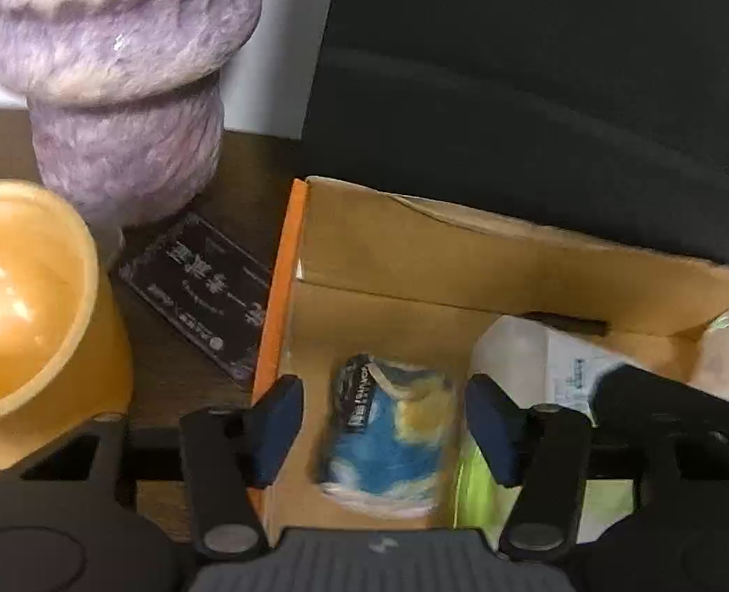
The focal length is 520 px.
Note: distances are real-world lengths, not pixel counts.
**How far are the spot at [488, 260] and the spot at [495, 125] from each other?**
Somewhere around 70mm.

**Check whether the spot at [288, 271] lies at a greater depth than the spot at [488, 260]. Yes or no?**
No

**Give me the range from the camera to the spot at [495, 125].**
Approximately 181mm.

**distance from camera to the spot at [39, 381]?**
The camera is 131mm from the spot at [39, 381].

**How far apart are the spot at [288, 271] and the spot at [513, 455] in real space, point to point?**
Estimated: 100mm.

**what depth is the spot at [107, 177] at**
It's 215mm away.

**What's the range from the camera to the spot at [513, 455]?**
Looks like 100mm.

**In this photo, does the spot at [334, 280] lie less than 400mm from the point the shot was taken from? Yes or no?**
Yes

